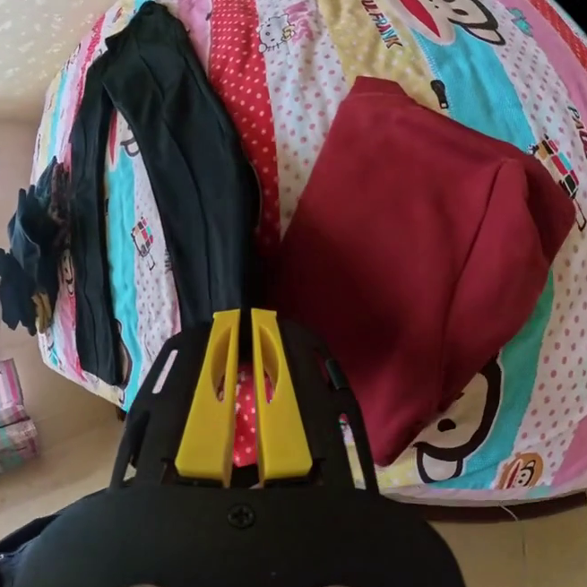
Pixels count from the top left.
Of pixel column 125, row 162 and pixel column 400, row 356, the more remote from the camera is pixel column 125, row 162.
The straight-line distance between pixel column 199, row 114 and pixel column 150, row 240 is 22.7 centimetres.
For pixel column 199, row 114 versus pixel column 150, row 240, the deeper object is pixel column 150, row 240.
